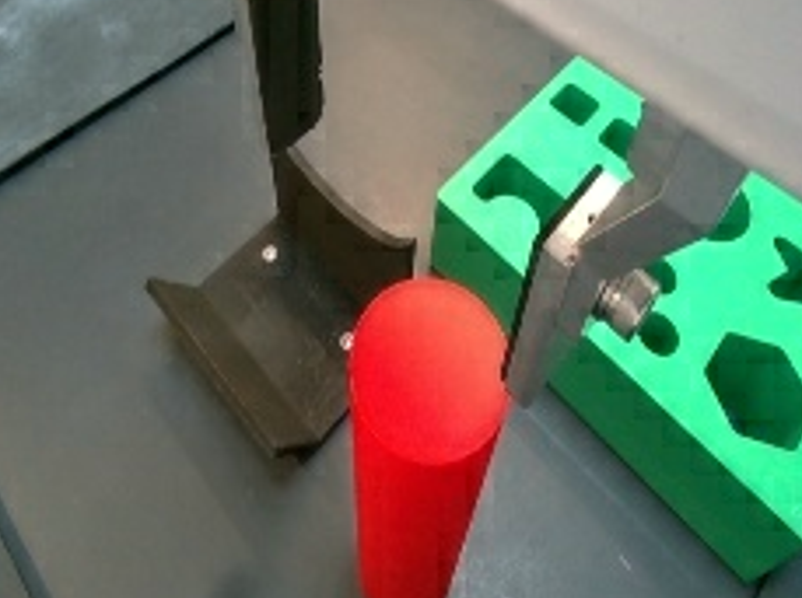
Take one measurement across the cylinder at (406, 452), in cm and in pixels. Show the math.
True size ≈ 4.2 cm
Opposite edges: (355, 452), (492, 452)
Size in pixels = 492 − 355 = 137 px
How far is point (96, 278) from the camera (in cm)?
36.9
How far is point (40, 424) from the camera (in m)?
0.322
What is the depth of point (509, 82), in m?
0.460
